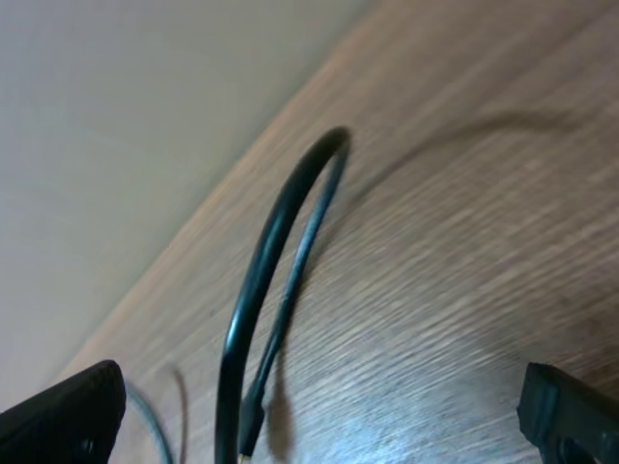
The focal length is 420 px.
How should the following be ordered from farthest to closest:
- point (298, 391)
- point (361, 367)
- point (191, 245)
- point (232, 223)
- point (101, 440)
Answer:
point (191, 245) → point (232, 223) → point (298, 391) → point (361, 367) → point (101, 440)

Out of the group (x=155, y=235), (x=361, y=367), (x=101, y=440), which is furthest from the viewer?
(x=155, y=235)

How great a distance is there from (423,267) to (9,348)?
1.522 feet

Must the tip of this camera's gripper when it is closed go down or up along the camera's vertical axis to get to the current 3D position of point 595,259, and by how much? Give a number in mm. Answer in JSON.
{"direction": "up", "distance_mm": 28}

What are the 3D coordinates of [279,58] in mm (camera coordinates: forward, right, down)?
(245, -17, -101)

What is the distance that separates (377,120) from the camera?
18.7 cm

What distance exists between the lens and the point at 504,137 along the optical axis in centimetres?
13.4

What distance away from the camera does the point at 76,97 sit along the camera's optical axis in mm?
241

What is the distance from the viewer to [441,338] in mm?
130

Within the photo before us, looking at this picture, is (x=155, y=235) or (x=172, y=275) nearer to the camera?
(x=172, y=275)

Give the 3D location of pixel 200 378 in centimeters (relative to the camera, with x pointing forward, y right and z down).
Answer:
(23.6, -6.1, 8.2)

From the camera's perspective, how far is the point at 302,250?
19.7cm

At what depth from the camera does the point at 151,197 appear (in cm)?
31.1

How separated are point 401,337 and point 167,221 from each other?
24.3 cm

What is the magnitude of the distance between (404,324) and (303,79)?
16.7 cm

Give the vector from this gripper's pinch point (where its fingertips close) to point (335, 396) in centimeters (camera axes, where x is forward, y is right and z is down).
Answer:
(6.1, 0.6, 2.7)

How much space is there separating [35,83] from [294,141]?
0.143 metres

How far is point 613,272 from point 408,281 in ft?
0.206

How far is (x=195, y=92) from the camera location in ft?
0.826

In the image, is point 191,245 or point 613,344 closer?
point 613,344

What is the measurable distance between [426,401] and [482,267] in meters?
0.045

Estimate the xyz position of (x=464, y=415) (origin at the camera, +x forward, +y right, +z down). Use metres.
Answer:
(0.117, 0.044, 0.053)

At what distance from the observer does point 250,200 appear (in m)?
0.254

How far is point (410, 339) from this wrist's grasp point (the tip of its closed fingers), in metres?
0.053

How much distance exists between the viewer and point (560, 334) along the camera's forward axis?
0.104 m

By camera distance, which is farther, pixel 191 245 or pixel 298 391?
pixel 191 245

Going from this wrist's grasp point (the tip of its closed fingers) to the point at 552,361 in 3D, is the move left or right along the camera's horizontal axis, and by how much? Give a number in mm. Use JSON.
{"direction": "right", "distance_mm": 58}
